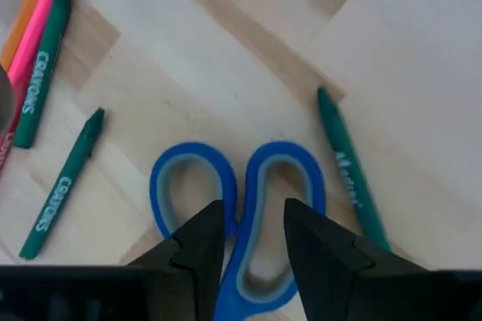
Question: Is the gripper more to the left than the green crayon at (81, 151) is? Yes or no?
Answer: No

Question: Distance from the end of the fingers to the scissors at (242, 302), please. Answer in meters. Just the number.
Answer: 0.042

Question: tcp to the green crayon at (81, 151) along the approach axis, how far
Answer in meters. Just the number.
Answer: 0.038

